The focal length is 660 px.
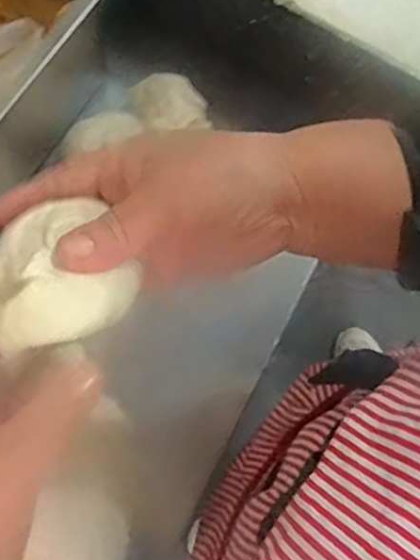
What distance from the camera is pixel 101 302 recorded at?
0.935 ft

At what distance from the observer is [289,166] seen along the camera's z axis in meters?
0.290

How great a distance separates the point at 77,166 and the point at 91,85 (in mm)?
296

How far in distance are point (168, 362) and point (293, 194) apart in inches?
22.38

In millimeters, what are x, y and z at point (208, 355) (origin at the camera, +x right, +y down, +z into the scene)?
(-2, 92, 848)

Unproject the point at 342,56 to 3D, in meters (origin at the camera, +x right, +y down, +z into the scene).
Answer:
(0.101, -0.172, 0.491)

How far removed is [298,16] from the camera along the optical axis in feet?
1.601

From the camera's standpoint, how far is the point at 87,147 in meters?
0.525

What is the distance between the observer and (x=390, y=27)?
504mm

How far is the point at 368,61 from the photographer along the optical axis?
0.479 meters

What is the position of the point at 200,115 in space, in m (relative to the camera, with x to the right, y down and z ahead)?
(-0.008, -0.139, 0.542)

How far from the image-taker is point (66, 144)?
0.531 metres

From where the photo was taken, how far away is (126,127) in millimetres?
538

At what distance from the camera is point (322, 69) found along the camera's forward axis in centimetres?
51.6
